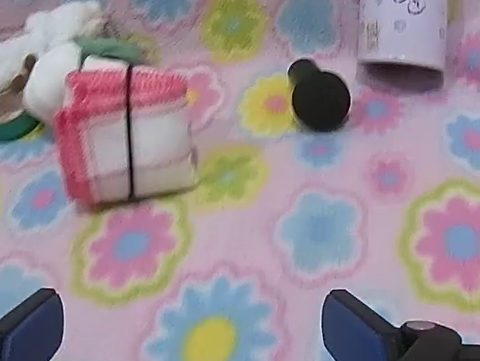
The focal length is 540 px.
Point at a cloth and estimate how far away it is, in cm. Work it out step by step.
Position in the image: (120, 123)
Opposite edges: (56, 138), (189, 127)
Size in pixels = √((189 − 56)² + (138 − 127)²) = 133 px
Real size ≈ 7.4 cm
Depth = focal length × real size / size in pixels = 540 × 7.4 / 133 = 30.0 cm
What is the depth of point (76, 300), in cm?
27.0
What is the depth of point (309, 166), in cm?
31.5
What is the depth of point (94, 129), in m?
0.290
